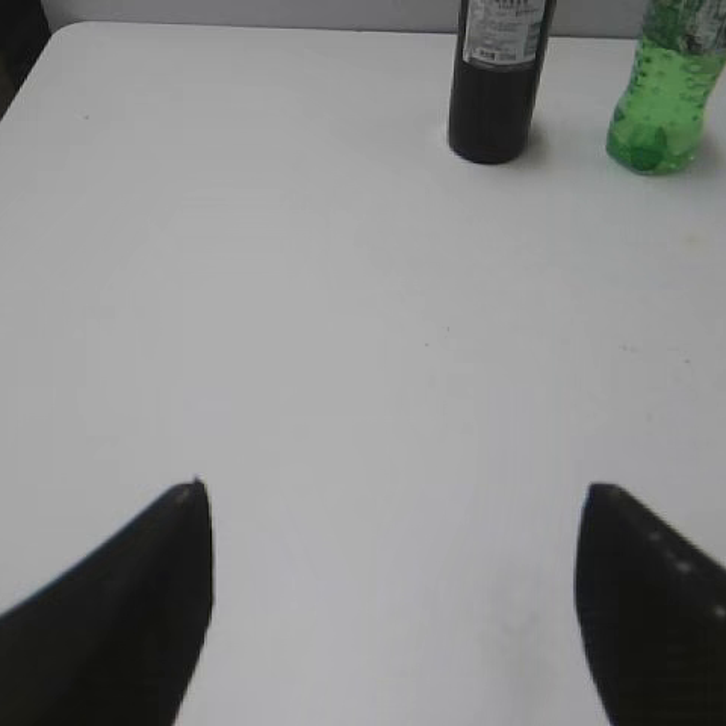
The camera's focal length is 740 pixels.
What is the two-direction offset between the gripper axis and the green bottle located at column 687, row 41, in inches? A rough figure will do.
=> Right: 7 inches, up: 3 inches
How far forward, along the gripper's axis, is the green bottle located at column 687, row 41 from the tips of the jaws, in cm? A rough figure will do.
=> 39 centimetres
